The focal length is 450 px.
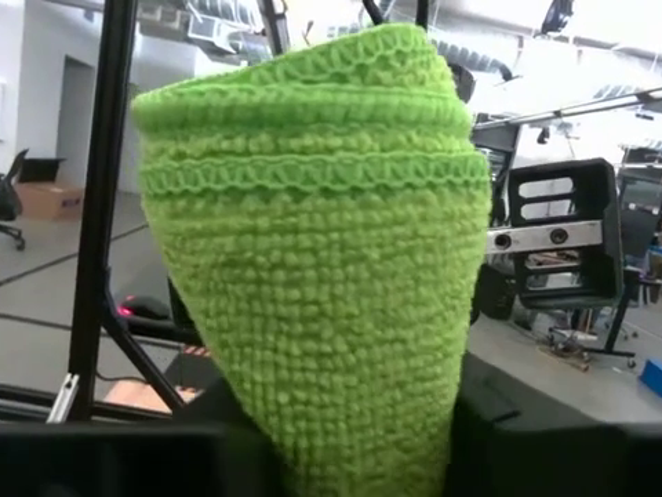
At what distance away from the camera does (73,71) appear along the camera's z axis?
4.975 meters

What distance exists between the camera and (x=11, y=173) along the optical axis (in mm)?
4060

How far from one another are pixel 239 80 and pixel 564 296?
170 millimetres

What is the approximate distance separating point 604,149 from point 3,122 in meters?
6.451

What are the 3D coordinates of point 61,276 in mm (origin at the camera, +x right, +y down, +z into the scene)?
(-2222, 233, 3573)

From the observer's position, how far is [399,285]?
0.217ft

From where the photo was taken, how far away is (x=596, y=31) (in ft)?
13.892

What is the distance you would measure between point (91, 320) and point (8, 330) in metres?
2.499

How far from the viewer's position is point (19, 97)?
179.61 inches

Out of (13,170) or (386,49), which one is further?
(13,170)

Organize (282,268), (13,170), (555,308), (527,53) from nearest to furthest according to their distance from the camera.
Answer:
(282,268) < (555,308) < (13,170) < (527,53)

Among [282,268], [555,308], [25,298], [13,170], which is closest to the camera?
[282,268]

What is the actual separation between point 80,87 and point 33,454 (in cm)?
608.5

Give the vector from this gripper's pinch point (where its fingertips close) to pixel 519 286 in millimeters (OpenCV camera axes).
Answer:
(73, -3, 80)

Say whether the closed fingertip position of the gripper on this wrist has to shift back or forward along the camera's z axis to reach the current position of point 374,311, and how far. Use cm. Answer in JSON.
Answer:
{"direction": "back", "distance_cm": 4.4}

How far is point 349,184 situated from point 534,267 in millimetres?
147

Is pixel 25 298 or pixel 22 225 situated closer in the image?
pixel 25 298

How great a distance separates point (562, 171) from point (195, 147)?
0.163m

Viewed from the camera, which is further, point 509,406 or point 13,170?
point 13,170

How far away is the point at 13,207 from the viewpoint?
3967 millimetres

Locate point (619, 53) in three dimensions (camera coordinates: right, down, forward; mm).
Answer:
(2773, -1875, 4405)

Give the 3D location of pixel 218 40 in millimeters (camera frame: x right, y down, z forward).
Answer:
(-1174, -2163, 4615)

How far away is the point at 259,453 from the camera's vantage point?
2.50 inches

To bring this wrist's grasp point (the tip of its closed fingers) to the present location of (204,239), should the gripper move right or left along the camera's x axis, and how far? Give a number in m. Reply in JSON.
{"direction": "left", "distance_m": 0.024}

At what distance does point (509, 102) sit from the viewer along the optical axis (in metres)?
4.728

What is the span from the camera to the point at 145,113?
6.4 centimetres

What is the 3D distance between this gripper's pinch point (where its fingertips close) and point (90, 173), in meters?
0.652
